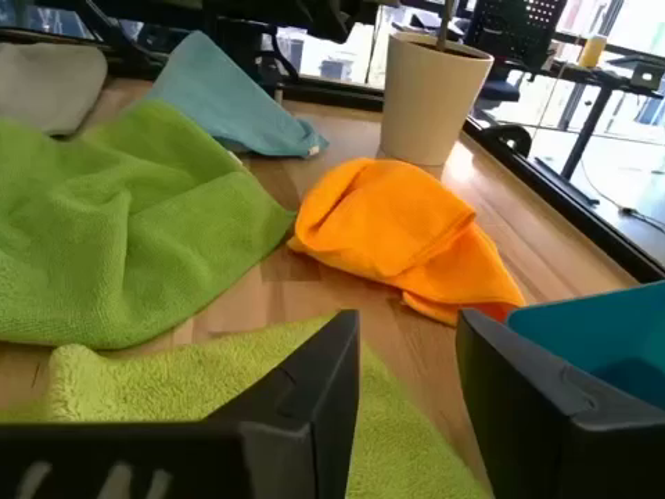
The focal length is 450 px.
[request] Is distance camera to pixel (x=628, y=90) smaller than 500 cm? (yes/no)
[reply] yes
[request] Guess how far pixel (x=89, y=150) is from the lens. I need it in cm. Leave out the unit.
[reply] 38.3
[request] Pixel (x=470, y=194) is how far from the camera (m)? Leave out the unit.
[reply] 0.540
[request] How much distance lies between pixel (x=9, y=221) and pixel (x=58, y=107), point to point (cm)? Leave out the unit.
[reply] 22.8
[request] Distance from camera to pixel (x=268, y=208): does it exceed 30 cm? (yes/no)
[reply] yes
